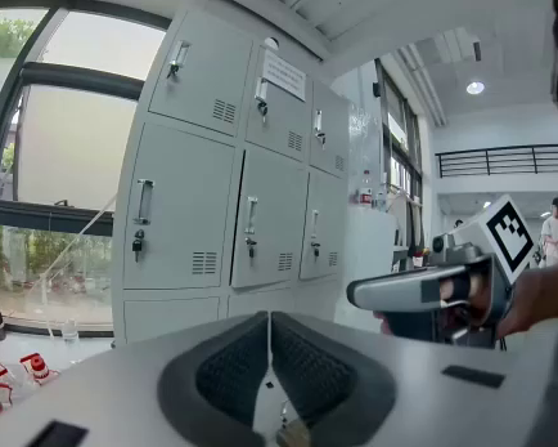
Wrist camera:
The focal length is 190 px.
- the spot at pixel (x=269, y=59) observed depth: 60cm
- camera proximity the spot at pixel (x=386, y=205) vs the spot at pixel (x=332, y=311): The spot at pixel (x=332, y=311)
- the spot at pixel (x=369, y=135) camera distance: 114cm
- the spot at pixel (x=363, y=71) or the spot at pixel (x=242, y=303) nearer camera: The spot at pixel (x=242, y=303)
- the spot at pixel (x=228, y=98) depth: 52cm
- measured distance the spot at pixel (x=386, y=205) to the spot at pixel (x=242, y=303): 102cm
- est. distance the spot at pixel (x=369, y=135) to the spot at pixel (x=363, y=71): 164cm
